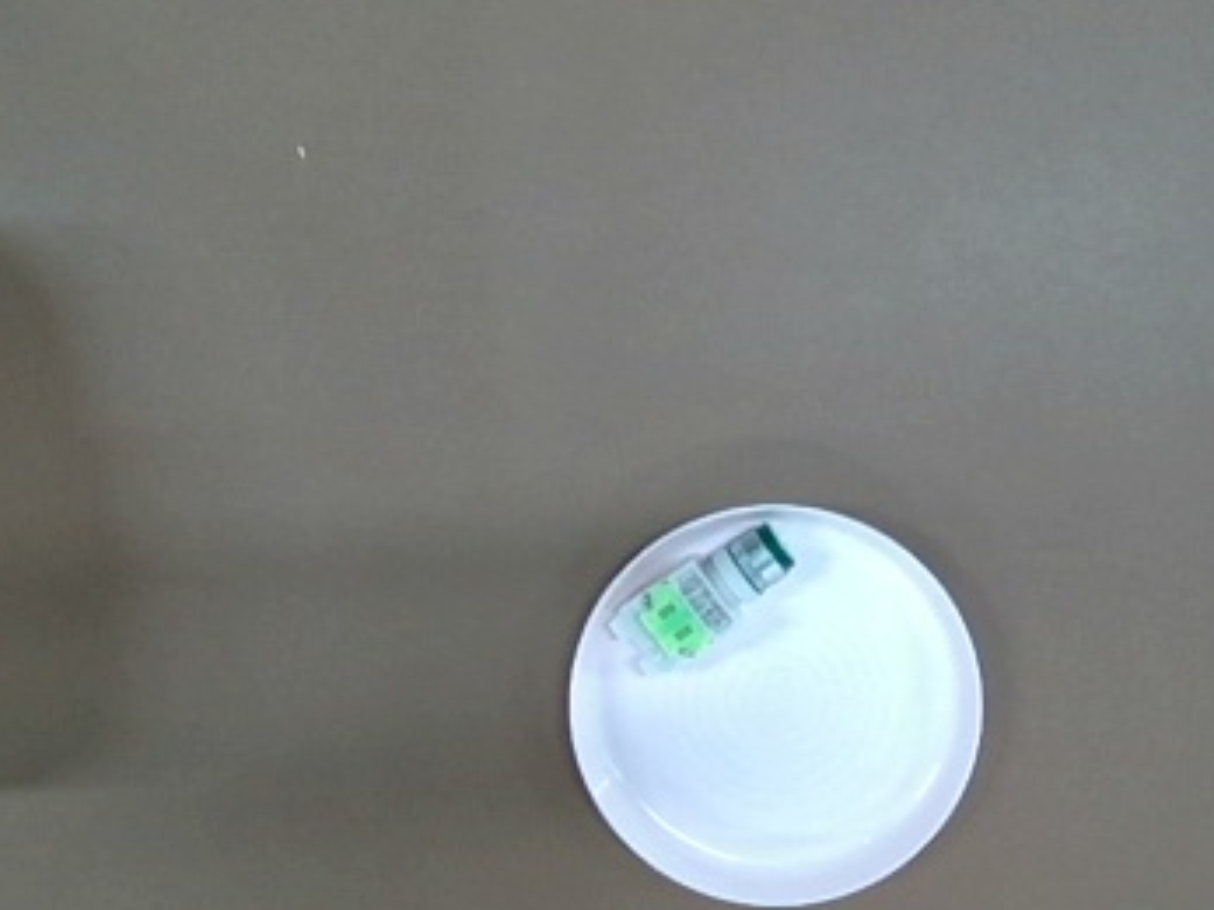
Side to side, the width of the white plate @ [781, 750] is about 0.185 metres.
